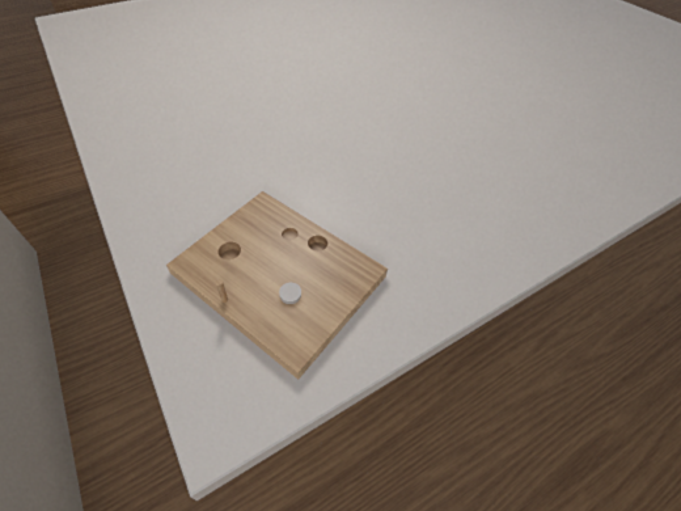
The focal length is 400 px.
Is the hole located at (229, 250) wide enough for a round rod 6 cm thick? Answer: No
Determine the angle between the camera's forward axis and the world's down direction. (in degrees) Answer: 37 degrees
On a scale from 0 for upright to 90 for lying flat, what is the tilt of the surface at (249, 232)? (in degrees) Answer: 90 degrees
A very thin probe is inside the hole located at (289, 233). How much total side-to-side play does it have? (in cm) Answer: 2 cm
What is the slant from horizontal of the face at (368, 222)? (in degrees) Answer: 0 degrees
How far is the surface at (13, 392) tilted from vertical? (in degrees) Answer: 0 degrees
